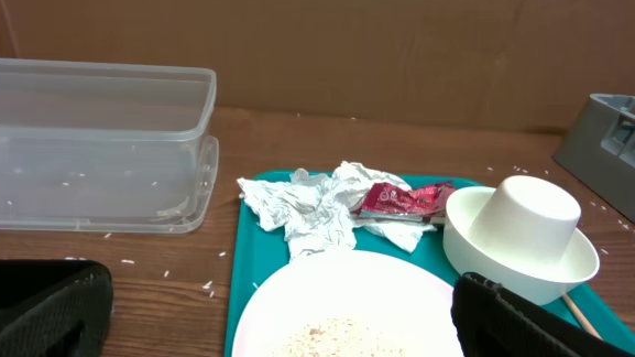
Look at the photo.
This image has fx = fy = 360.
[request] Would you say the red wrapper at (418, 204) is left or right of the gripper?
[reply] Right for the red wrapper at (418, 204).
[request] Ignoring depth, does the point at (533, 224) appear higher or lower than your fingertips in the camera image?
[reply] In the camera image, the point at (533, 224) appears higher than the fingertips.
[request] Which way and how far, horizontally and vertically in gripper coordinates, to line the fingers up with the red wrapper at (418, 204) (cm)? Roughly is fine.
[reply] The alignment correction needed for the red wrapper at (418, 204) in the end effector's frame is 14 cm right and 13 cm down.
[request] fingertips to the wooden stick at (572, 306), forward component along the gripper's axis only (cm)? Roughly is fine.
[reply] Something like 14 cm.
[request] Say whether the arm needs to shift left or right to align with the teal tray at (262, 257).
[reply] Pretty sure it's left.
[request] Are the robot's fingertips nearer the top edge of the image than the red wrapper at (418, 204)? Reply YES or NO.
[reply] NO.
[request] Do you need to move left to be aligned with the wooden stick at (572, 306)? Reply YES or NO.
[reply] NO
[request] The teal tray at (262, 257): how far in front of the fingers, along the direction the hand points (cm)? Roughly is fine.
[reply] I'd say 18 cm.
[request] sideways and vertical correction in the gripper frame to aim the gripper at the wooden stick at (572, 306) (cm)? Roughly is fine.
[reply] It's 24 cm right and 17 cm down in the gripper's frame.
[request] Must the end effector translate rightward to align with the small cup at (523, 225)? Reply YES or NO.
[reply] YES
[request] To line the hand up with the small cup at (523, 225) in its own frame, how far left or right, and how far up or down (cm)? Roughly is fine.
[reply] The alignment correction needed for the small cup at (523, 225) in the tool frame is 19 cm right and 10 cm down.
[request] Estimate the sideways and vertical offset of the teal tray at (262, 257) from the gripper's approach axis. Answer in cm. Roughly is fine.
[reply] To center the teal tray at (262, 257) on the tool axis, the gripper moves 2 cm left and 15 cm down.
